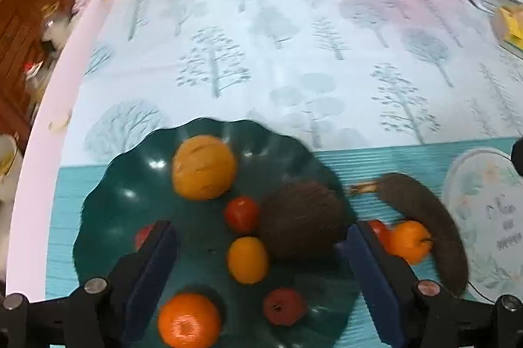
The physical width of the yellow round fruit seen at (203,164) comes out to 5.3 centimetres.
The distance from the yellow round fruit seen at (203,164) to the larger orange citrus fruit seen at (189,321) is 11.8 centimetres.
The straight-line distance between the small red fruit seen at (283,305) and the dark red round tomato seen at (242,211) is 8.0 centimetres.
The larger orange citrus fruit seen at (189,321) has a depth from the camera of 18.4 centimetres.
